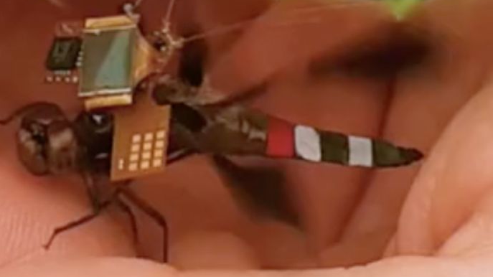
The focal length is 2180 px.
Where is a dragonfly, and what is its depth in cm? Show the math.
Location: (171, 88)
Endpoints: (61, 24), (405, 165)
Apparent size = sqrt((405 - 61)^2 + (165 - 24)^2) = 372 px
True size: about 3.6 cm
Distance = focal length * true size / apparent size = 2180 * 3.6 / 372 = 21.1 cm
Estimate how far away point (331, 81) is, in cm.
22.8
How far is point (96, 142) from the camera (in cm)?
20.6
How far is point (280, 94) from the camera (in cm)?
22.5
